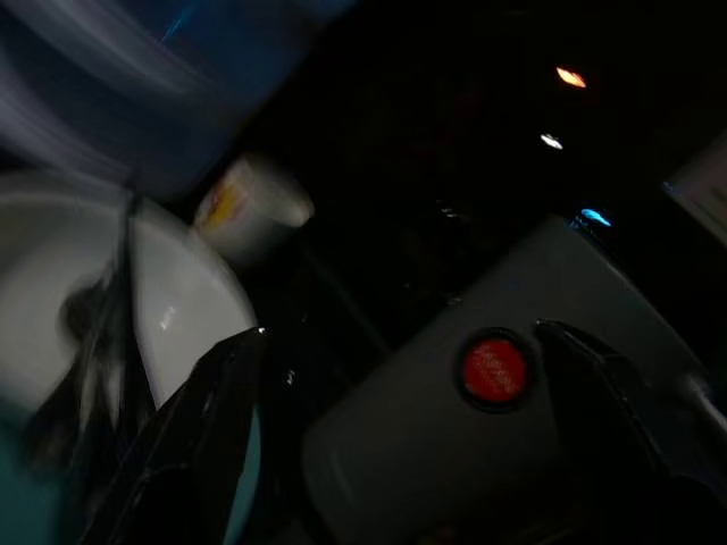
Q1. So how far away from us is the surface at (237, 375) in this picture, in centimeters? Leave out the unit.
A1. 8.7

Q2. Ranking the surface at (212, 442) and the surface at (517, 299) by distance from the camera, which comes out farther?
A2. surface at (517, 299)

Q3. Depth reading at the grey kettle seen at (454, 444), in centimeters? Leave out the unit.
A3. 24.3

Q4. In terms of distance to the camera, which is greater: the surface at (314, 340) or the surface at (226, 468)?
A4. surface at (314, 340)

